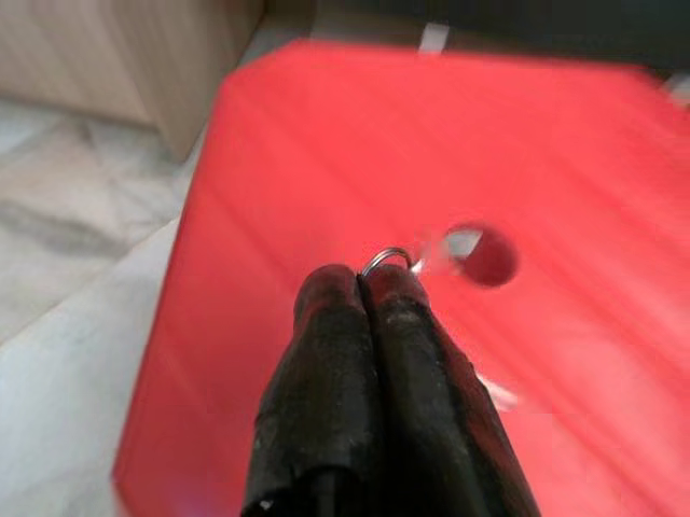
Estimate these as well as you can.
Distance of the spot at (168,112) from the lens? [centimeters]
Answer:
approx. 65.1 cm
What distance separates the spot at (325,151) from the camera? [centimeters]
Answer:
approx. 20.0 cm
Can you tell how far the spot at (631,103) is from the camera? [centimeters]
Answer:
approx. 22.1 cm
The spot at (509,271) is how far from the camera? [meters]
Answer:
approx. 0.174 m
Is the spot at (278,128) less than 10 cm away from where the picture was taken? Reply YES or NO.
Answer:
NO
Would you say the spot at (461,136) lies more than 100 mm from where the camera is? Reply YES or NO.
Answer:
YES
